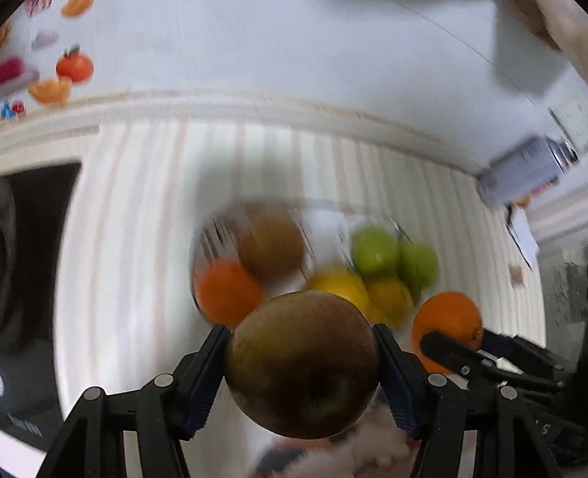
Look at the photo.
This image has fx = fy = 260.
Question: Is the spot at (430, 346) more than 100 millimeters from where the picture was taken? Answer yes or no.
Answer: yes

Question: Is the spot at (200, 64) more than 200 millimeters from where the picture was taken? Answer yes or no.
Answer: yes

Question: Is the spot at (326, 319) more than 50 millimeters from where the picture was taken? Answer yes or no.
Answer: yes

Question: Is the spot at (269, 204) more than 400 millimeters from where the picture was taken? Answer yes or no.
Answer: no

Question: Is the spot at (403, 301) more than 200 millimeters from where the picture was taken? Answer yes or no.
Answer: yes

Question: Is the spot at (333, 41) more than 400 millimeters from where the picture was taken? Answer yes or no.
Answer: no

